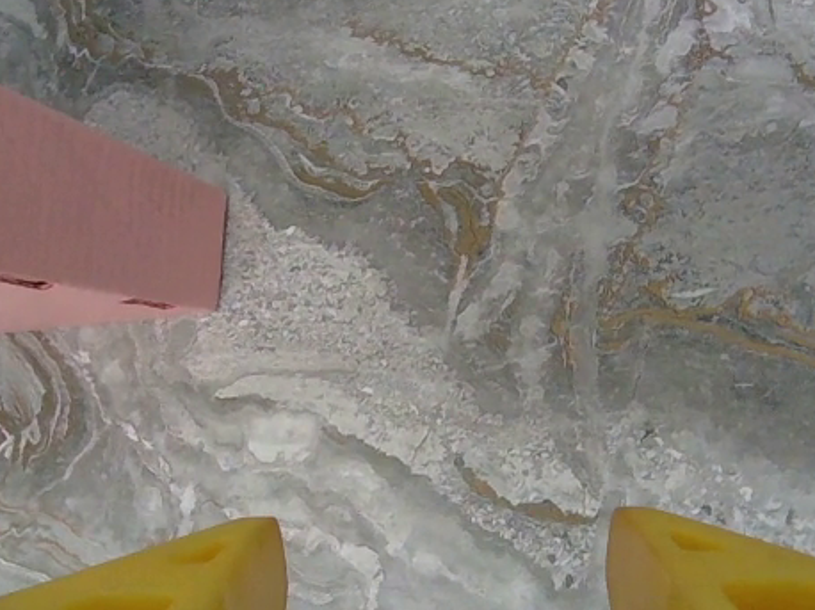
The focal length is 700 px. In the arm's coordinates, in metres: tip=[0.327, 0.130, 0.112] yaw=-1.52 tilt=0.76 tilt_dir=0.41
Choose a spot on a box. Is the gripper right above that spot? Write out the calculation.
Box: at (47, 221)
Where the gripper would land: (561, 508)
Gap right in the picture ≈ -0.105 m
Gap up in the picture ≈ 0.067 m
Picture right, in the arm's axes = (cos(yaw), sin(yaw)) = (cos(-1.52), sin(-1.52)) = (0.051, -0.999)
Picture up, in the arm's axes = (-sin(yaw), cos(yaw)) = (0.999, 0.051)
Move = gap right · picture right + gap up · picture up = -0.105 · (0.051, -0.999) + 0.067 · (0.999, 0.051) = (0.062, 0.108) m
Target = tip + move = (0.327, 0.130) + (0.062, 0.108) = (0.389, 0.238) m
Length of the move = √(0.062² + 0.108²) = 0.125 m
Lined up (within 0.02 m)? 0.125 ≥ 0.02, so no
